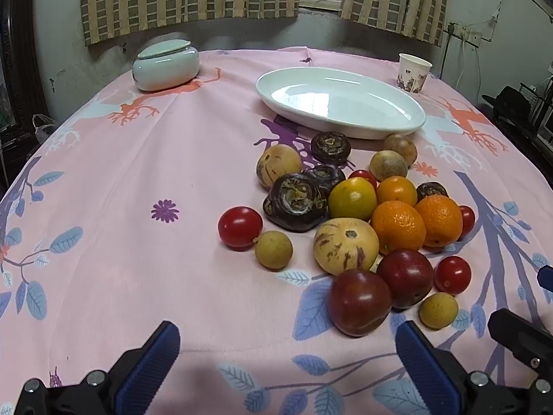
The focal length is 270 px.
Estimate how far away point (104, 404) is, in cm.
5.4
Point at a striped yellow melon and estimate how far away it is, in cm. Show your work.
Location: (346, 245)
Opposite edges: (313, 246), (379, 246)
Size in the image = 379 − 313 = 66 px
Actual size ≈ 4.5 cm
Distance = focal length × actual size ÷ size in the image = 270 × 4.5 ÷ 66 = 18.4 cm
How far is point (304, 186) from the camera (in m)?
0.20
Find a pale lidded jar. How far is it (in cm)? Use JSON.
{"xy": [166, 66], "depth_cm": 36.3}
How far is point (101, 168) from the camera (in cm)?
24.2
